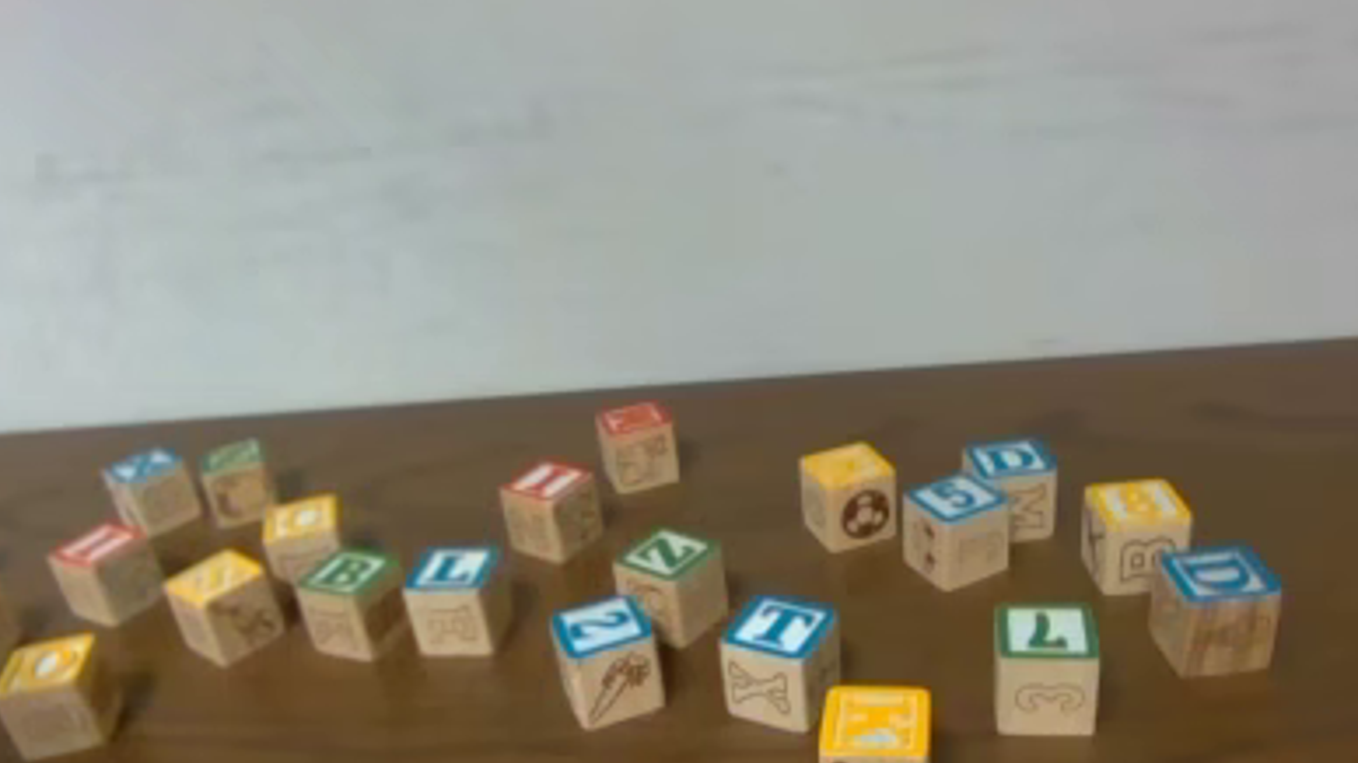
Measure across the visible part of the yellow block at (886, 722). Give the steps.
Real size ≈ 2.9 cm
Opposite edges: (824, 722), (929, 722)
Apparent size = 929 - 824 = 105 px
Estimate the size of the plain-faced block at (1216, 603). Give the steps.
Real size ≈ 4.1 cm
Opposite edges: (1216, 547), (1216, 673)
Apparent size = 673 - 547 = 126 px
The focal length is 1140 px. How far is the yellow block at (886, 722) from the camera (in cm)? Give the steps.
Distance from the camera = focal length × real size / apparent size = 1140 × 2.9 / 105 = 31.5 cm
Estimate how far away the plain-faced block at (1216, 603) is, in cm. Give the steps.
Distance from the camera = focal length × real size / apparent size = 1140 × 4.1 / 126 = 37.1 cm
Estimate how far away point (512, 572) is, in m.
0.475
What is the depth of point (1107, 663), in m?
0.379
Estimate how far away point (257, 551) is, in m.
0.516
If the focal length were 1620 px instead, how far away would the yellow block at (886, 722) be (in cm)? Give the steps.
Distance from the camera = focal length × real size / apparent size = 1620 × 2.9 / 105 = 44.7 cm
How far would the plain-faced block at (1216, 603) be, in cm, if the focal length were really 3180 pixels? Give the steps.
Distance from the camera = focal length × real size / apparent size = 3180 × 4.1 / 126 = 103.5 cm
